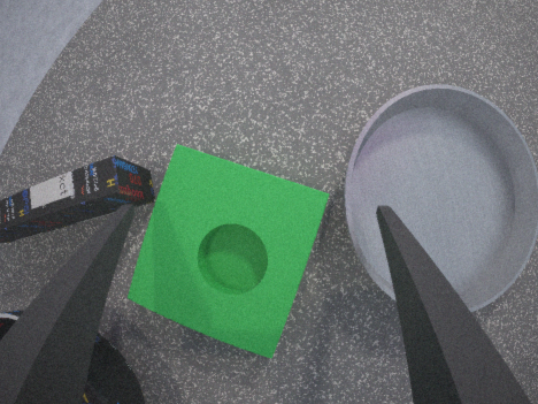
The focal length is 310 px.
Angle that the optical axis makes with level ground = 84°
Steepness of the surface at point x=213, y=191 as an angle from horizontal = 0°
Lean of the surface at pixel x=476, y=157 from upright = 90°
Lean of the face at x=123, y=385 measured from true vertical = 12°
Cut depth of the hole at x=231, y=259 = 1 cm
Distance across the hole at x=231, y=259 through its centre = 3 cm
